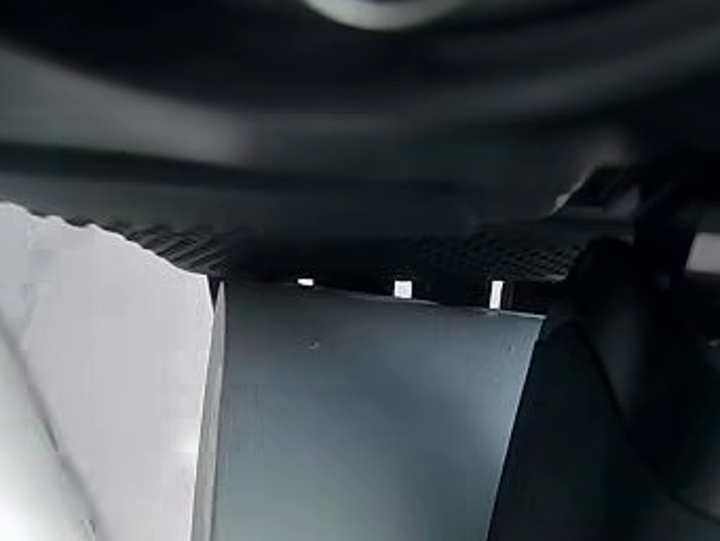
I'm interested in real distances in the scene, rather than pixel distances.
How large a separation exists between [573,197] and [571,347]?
0.050 feet

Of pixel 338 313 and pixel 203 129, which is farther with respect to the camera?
pixel 338 313

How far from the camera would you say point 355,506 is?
0.292 ft

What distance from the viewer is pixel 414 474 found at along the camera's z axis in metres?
0.089

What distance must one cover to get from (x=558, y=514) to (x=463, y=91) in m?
0.044

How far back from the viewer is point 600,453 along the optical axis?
5.8 centimetres

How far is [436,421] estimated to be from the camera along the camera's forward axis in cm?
9.1

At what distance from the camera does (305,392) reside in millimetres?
92

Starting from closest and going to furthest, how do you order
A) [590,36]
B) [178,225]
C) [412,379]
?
1. [590,36]
2. [178,225]
3. [412,379]

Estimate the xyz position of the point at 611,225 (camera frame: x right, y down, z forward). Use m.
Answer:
(0.028, -0.005, 0.070)

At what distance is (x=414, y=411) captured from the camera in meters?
0.091

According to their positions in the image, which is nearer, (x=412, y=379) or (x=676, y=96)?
(x=676, y=96)

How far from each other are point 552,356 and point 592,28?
0.112 ft

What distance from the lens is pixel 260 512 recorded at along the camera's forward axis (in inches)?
3.50

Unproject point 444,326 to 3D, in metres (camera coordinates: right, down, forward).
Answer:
(0.013, 0.009, 0.096)

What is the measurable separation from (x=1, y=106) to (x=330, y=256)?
0.135ft

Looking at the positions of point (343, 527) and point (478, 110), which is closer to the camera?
point (478, 110)

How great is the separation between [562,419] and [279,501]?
4.5 centimetres

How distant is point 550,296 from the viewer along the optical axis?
10.2cm

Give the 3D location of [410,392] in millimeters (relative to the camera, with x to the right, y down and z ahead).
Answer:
(7, 18, 92)

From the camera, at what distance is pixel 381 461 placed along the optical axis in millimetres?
90

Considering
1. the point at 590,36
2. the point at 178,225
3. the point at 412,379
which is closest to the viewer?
the point at 590,36
